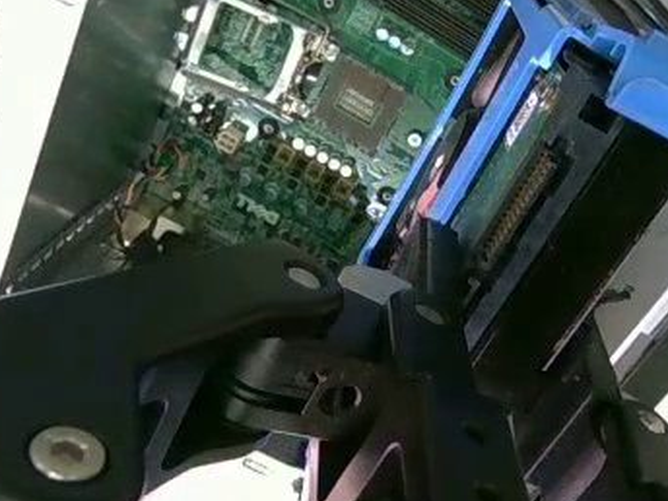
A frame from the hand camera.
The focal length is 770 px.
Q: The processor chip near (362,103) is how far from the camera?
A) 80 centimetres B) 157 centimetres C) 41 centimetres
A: C
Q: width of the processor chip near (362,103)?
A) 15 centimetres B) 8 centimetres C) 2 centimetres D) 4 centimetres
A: D
